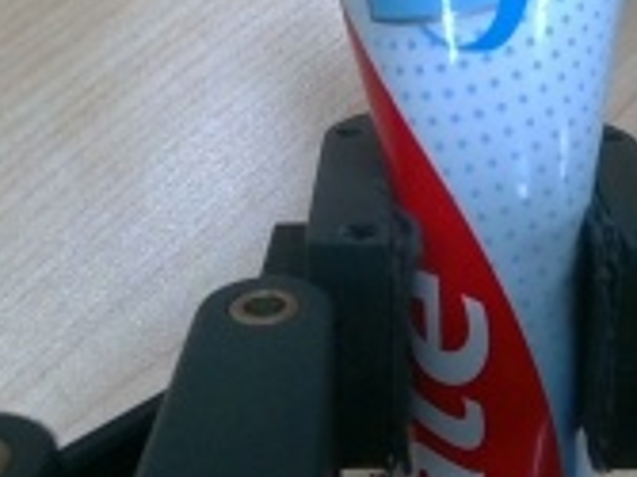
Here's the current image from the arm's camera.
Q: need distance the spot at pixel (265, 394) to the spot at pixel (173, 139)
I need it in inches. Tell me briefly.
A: roughly 5.1 in
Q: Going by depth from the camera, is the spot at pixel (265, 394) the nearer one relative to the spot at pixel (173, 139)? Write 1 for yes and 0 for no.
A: 1
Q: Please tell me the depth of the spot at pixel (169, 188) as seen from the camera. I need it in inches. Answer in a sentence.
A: The spot at pixel (169, 188) sits about 7.3 in away.
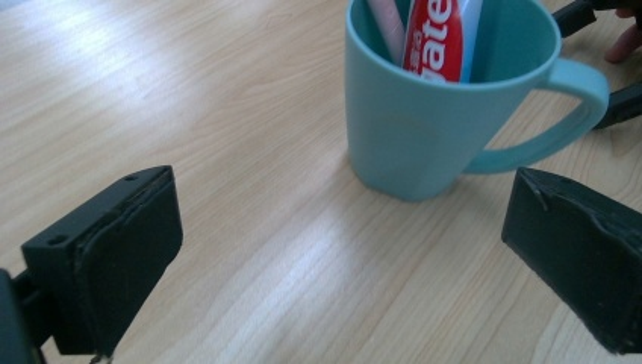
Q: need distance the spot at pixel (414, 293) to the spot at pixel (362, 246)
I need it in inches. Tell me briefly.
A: roughly 1.5 in
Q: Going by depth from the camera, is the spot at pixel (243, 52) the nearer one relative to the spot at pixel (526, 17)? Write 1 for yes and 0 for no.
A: 0
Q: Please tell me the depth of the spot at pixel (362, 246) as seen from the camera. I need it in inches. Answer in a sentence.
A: The spot at pixel (362, 246) sits about 7.5 in away.
